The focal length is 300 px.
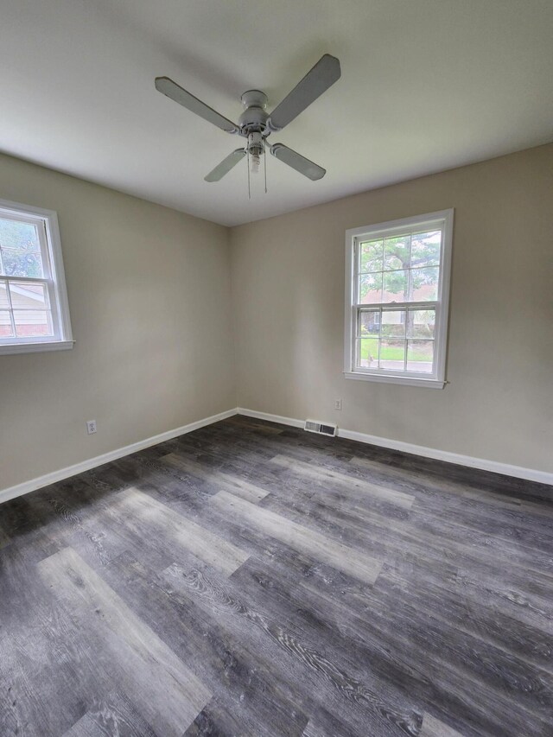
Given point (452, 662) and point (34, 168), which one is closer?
point (452, 662)

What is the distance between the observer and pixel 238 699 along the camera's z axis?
110 centimetres

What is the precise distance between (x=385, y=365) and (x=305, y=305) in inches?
45.7

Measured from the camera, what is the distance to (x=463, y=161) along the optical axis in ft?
7.95

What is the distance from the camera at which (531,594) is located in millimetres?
1506

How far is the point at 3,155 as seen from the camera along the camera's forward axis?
221 cm

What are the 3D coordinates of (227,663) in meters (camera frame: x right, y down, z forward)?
(-0.20, 1.20, 1.21)

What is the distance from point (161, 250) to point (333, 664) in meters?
3.59

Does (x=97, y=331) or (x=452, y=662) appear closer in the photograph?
(x=452, y=662)

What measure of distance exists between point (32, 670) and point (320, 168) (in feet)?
9.37

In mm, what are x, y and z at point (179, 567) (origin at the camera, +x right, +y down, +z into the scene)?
(-548, 1121, 1688)

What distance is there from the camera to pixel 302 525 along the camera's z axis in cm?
201

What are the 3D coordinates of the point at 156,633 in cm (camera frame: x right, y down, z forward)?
(-53, 119, 134)

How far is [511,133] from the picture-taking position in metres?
2.05

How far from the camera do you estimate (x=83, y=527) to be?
2018 mm

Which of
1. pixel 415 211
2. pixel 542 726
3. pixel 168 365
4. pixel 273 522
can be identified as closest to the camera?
pixel 542 726

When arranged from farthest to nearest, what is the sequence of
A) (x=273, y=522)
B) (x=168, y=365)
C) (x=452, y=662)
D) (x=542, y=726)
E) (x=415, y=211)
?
(x=168, y=365) > (x=415, y=211) > (x=273, y=522) > (x=452, y=662) > (x=542, y=726)

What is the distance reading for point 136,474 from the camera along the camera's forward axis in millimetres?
2715

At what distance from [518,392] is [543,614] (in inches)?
64.1

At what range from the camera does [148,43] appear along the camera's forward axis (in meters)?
1.37

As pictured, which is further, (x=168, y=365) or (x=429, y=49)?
(x=168, y=365)

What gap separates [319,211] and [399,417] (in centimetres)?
240

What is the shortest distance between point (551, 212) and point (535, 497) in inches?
84.9
